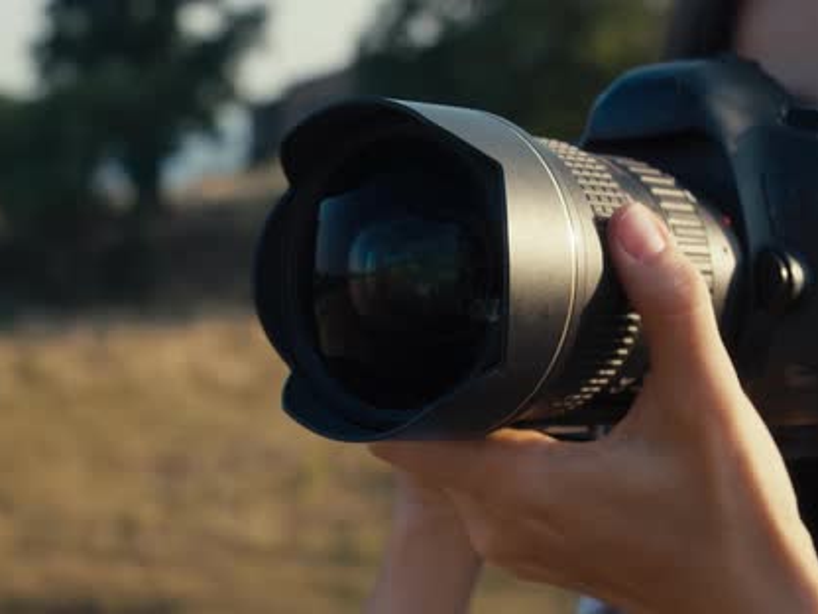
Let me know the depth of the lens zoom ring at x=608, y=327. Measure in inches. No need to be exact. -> 21 inches
